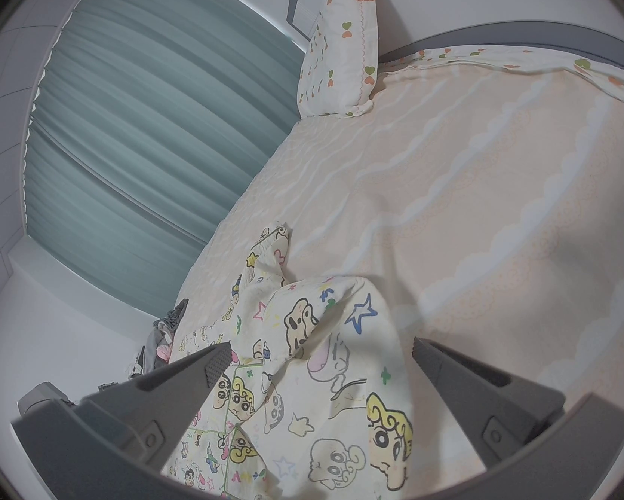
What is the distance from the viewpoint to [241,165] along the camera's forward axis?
132.4cm

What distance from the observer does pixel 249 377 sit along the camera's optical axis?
0.179m

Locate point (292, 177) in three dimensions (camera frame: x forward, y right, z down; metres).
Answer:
(0.446, -0.046, -0.173)

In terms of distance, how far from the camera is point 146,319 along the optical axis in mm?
2028

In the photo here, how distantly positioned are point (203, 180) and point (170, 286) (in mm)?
1304

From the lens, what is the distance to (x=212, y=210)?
148.2 cm

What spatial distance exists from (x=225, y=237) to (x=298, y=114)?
1045 millimetres

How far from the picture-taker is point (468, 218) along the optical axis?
0.108 meters

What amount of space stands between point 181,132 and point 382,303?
1.616 meters

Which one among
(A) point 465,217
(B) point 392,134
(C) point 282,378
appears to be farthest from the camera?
(B) point 392,134

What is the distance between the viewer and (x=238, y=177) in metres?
1.373

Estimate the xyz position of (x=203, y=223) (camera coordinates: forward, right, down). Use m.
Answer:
(1.535, -0.931, -0.221)

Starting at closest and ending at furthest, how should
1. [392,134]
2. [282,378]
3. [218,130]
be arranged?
[282,378] < [392,134] < [218,130]

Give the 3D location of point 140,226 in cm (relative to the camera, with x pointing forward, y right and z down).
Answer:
(139.3, -155.4, -20.9)

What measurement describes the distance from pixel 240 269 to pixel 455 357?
0.411 meters

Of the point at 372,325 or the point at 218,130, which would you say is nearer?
the point at 372,325

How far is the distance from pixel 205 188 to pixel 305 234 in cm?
144.7

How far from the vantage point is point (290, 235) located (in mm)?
290

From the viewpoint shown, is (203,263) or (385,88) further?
(203,263)

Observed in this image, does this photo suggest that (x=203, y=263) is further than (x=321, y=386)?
Yes

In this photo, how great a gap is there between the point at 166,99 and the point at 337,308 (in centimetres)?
166.7

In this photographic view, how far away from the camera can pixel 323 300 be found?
132 millimetres

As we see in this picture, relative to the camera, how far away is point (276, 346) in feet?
0.518
